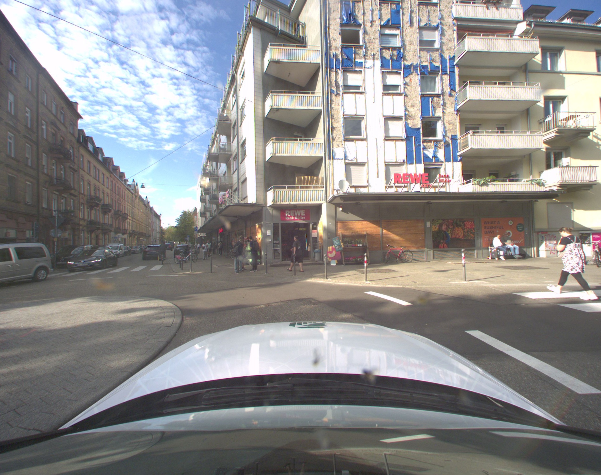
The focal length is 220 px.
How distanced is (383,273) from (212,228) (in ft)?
87.8

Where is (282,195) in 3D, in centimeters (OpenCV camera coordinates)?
(-130, -230, 1293)

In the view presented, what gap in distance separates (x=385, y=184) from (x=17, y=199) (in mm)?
29354

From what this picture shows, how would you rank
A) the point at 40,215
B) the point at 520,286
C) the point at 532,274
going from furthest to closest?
1. the point at 40,215
2. the point at 532,274
3. the point at 520,286

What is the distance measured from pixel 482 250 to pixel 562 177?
6.07 meters

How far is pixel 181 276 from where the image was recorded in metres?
10.8

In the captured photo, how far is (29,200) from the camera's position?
67.5ft

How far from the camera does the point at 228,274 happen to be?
1084 cm

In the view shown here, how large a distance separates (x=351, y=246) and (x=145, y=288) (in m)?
9.42

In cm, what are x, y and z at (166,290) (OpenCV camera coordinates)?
(-447, 173, 725)

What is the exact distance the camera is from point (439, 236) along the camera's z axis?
13.3m

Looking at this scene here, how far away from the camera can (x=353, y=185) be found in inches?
519

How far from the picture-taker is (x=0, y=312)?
4993mm

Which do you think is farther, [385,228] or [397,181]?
[385,228]

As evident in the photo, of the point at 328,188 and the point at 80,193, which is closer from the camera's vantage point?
the point at 328,188

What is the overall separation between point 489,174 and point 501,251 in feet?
18.3

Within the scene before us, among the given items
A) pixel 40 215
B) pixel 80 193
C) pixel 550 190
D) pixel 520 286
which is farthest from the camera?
pixel 80 193

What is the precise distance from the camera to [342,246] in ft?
40.4

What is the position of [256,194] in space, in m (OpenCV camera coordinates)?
(-2.88, -2.45, 13.56)

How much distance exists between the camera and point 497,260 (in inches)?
492

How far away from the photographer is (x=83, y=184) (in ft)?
104

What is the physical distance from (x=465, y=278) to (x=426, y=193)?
4.99 meters

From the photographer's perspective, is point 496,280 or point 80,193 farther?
point 80,193
